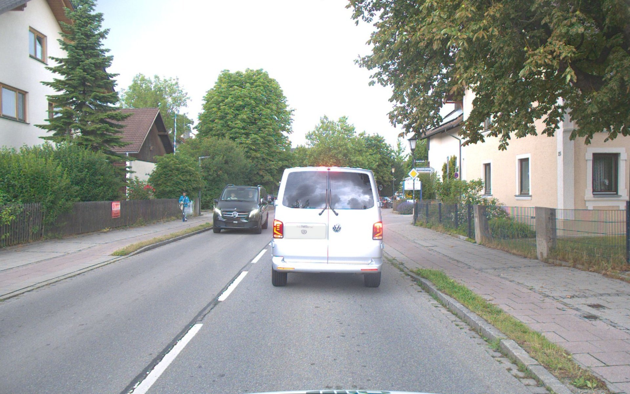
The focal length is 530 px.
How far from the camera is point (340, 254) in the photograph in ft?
27.1

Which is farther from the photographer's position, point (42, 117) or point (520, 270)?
point (42, 117)

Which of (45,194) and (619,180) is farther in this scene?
(619,180)

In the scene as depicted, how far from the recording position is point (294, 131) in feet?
197

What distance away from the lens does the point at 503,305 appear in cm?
701

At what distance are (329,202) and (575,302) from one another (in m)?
3.68

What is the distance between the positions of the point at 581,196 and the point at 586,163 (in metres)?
1.08

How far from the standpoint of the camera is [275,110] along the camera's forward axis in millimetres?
57207

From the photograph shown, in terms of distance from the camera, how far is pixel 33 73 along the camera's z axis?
911 inches

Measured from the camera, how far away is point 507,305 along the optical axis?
6994 mm

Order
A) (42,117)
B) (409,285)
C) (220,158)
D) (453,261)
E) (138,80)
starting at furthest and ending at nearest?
(138,80), (220,158), (42,117), (453,261), (409,285)

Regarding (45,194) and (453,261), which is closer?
(453,261)

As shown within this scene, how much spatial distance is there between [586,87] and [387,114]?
169 inches

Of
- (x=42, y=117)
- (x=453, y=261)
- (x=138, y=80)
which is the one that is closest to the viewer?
(x=453, y=261)

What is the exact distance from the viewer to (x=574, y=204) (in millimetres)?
17771

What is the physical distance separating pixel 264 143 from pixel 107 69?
108 feet

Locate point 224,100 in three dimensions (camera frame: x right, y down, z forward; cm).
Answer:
(-1026, -947, 5678)

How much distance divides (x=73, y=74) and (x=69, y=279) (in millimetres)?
14456

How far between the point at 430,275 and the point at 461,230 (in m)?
9.55

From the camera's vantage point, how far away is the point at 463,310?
22.8 ft

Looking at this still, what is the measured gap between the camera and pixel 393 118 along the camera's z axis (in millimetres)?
12846

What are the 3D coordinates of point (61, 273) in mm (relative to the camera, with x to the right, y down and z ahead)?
(-5054, 1481, 10351)

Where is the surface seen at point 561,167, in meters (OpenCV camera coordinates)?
(8.14, -0.86, 17.89)
